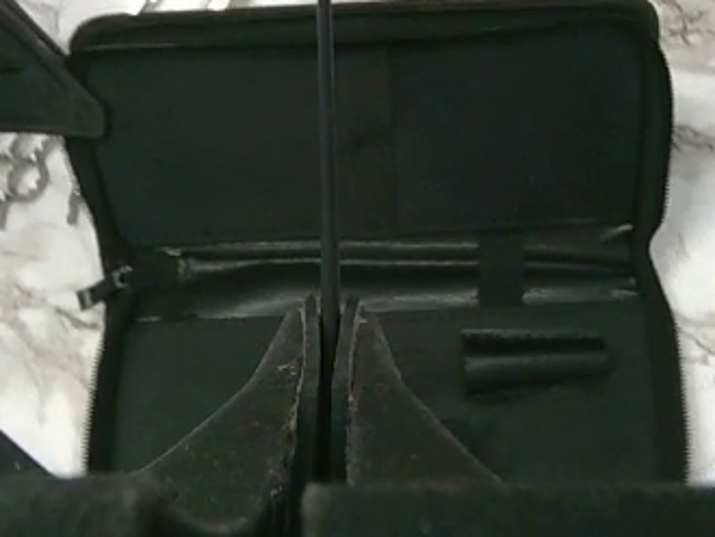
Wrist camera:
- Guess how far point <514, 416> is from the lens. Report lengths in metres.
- Approximately 0.337 m.
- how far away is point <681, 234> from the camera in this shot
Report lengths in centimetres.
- The depth is 33.9 cm.
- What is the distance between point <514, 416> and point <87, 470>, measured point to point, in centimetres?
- About 18.8 cm, straight-line.
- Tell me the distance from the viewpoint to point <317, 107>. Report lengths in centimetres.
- 30.3 cm.
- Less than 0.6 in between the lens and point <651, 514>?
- no
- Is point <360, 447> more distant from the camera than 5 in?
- no
